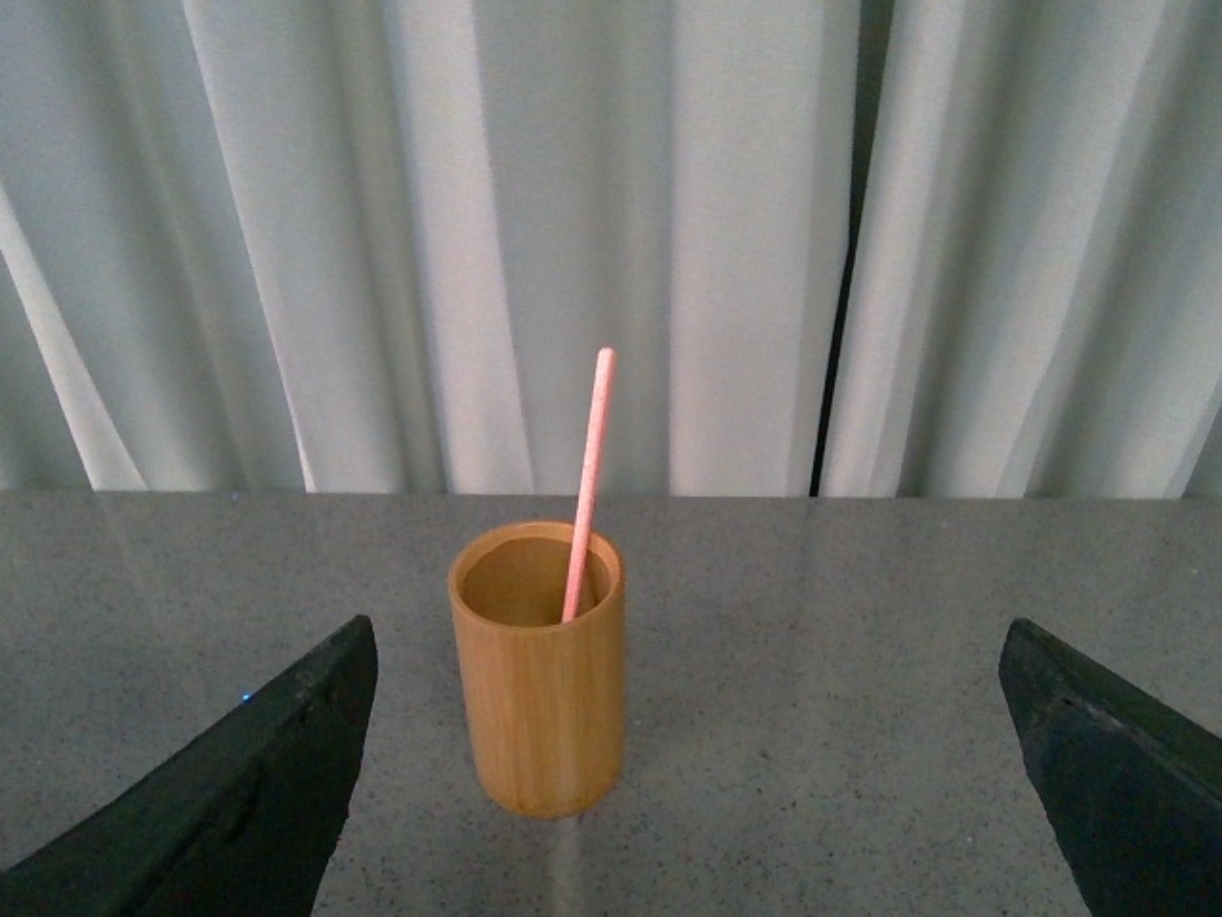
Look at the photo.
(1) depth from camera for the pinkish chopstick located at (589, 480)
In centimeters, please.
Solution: around 36.7 centimeters
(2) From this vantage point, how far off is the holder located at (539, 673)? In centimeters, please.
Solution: around 32.9 centimeters
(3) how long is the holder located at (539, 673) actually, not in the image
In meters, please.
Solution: around 0.147 meters
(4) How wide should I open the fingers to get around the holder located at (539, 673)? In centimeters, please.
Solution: around 7.5 centimeters
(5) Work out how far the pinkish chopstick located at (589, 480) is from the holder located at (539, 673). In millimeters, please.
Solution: around 94 millimeters
